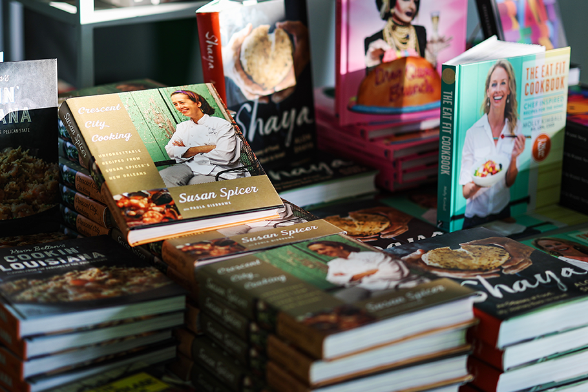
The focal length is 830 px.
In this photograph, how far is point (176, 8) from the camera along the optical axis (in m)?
1.69

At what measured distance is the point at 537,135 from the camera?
5.09 feet

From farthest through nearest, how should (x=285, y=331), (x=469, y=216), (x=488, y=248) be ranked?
(x=469, y=216) > (x=488, y=248) > (x=285, y=331)

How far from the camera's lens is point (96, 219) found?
50.5 inches

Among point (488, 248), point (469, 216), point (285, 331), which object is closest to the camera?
point (285, 331)

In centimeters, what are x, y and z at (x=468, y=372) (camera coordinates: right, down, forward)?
(22, 22, 106)

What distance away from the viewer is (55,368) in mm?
990

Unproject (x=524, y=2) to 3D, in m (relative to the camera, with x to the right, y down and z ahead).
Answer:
(0.49, -0.41, 1.78)

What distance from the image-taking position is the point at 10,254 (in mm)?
1136

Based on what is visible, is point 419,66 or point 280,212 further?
point 419,66

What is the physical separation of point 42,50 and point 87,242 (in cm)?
345

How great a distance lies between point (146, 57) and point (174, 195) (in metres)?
4.26

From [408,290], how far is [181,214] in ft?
1.19

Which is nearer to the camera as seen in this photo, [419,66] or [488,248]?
[488,248]

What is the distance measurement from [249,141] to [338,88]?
228mm

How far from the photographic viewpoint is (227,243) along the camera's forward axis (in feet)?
3.72

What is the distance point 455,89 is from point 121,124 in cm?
55

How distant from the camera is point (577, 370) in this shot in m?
1.11

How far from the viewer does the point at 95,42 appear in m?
5.14

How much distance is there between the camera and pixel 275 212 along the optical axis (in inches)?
49.6

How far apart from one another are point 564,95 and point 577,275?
1.79 feet

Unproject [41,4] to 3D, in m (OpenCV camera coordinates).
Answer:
(-0.52, -0.39, 1.65)

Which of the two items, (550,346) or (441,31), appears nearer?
(550,346)
